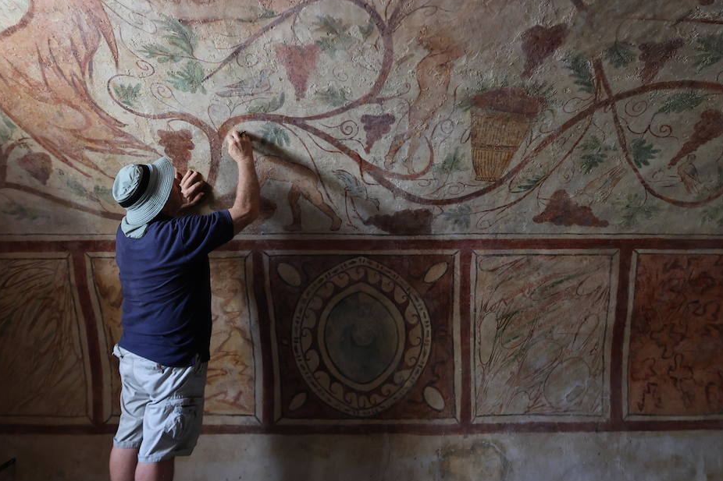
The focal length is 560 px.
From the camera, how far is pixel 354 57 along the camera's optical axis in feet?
8.20

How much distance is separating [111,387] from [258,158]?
1.69 metres

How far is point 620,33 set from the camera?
235 centimetres

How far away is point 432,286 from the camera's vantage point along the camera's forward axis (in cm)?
318

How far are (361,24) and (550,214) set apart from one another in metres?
1.42

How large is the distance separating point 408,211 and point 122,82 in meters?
1.52

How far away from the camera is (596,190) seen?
2893 millimetres

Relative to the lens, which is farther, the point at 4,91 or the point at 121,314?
the point at 121,314

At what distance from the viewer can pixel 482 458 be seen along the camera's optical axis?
325cm

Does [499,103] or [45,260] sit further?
[45,260]

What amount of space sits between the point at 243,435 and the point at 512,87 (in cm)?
247

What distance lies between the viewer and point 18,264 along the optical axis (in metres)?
3.32

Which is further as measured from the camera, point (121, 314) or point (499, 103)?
point (121, 314)

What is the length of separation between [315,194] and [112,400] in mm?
1768

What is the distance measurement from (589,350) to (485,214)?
3.44ft

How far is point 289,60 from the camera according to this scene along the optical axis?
2.53m

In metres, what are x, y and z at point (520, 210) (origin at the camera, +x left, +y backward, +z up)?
(-0.87, -2.98, 0.16)

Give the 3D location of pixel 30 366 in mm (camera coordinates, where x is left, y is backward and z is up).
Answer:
(1953, -3438, -748)

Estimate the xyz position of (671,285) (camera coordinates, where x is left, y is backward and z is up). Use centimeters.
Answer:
(-178, -310, -26)

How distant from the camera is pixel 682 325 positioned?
10.3 feet

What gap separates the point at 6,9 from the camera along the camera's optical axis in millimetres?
2464
